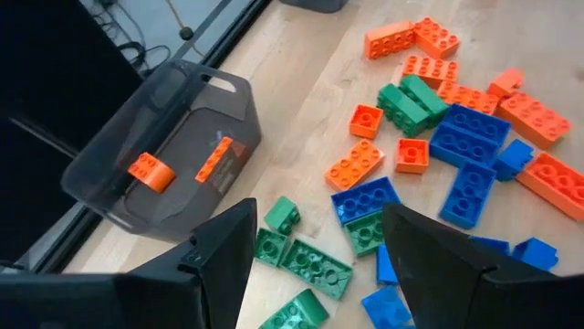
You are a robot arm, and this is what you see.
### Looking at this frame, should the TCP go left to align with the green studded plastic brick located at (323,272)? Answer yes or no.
No.

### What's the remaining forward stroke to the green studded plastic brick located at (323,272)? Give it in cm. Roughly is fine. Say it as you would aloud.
Fourteen centimetres.

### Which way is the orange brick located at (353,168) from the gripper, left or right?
Right.

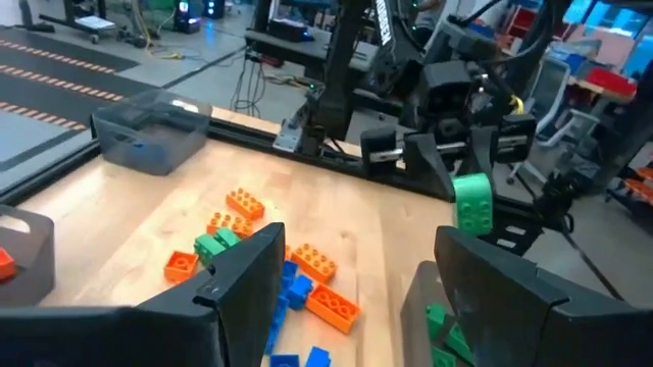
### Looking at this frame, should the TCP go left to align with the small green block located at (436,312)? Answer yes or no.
No.

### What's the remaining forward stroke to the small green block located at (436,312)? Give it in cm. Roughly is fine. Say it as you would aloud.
Twenty-seven centimetres.

